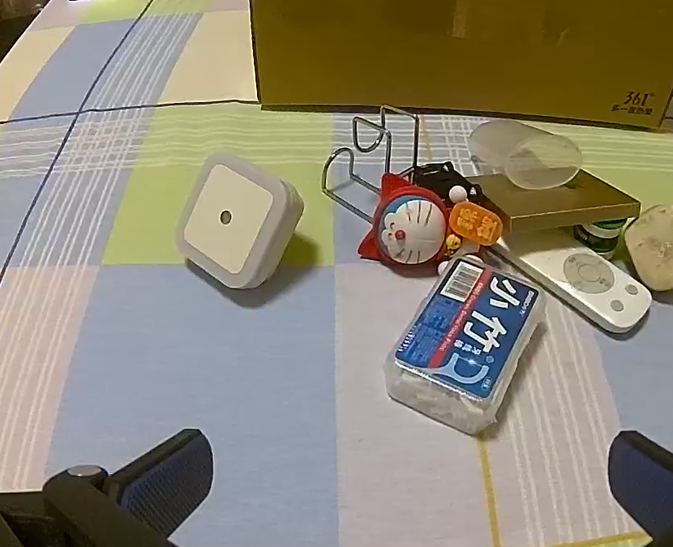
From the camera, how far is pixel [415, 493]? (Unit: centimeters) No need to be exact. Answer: 26 centimeters, roughly.
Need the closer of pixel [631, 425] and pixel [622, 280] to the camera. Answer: Pixel [631, 425] is closest.
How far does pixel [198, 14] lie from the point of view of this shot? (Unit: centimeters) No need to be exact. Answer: About 58 centimeters from the camera.
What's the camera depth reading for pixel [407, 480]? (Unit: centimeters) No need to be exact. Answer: Pixel [407, 480] sits about 27 centimeters away.
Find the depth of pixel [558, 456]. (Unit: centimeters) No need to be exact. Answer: It's roughly 27 centimeters from the lens.
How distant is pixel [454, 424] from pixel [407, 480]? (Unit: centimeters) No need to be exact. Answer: Estimated: 4 centimeters.
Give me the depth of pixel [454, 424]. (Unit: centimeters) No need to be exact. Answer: I'd say 28 centimeters.
